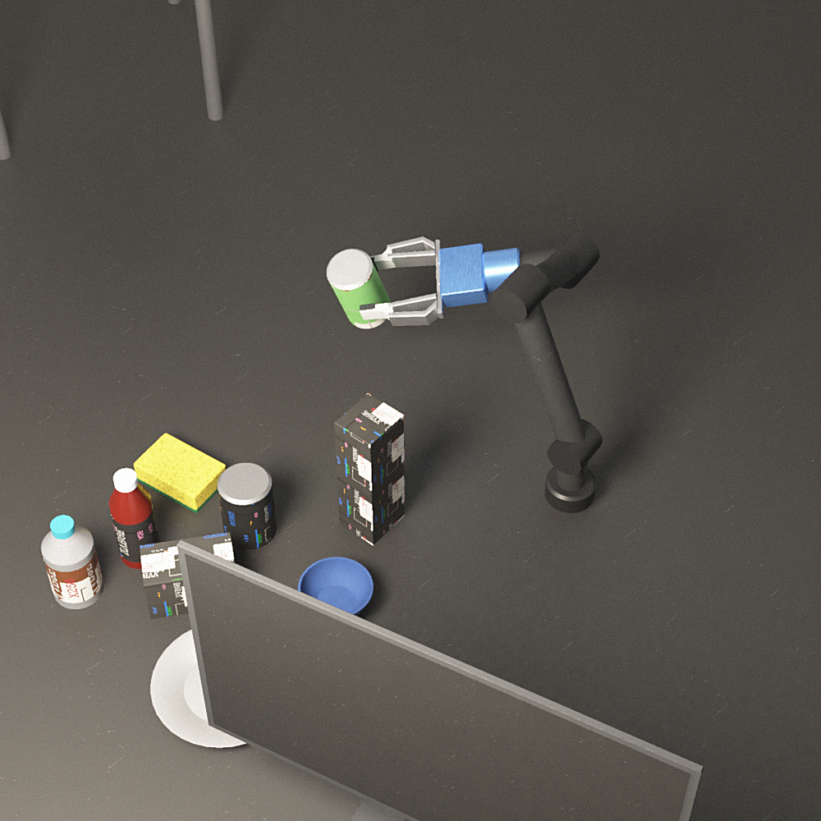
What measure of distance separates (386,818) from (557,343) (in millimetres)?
857

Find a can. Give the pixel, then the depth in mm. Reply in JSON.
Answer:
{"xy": [247, 506], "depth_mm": 2169}

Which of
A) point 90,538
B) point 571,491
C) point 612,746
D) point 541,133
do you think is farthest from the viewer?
point 541,133

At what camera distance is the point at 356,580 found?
219.4 centimetres

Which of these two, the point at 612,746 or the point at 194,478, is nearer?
the point at 612,746

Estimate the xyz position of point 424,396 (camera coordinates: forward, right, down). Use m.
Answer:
(2.441, 0.021, -0.021)

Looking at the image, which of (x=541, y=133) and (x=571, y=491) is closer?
(x=571, y=491)

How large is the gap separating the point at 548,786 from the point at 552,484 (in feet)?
2.342

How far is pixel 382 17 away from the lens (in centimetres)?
310.5

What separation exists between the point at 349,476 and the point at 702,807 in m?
0.626

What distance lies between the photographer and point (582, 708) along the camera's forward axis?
2.077 m

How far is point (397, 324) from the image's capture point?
2266 millimetres

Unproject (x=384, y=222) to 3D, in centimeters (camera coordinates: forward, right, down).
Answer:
(270.8, -4.3, -31.6)

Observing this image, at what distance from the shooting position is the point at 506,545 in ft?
7.389

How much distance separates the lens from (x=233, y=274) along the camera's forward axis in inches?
103.23

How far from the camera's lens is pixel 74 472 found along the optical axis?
234.2 cm

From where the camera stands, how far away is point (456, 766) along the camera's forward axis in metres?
1.688

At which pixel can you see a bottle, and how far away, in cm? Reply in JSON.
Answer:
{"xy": [72, 564], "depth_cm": 210.8}

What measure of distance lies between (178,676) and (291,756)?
0.296 meters
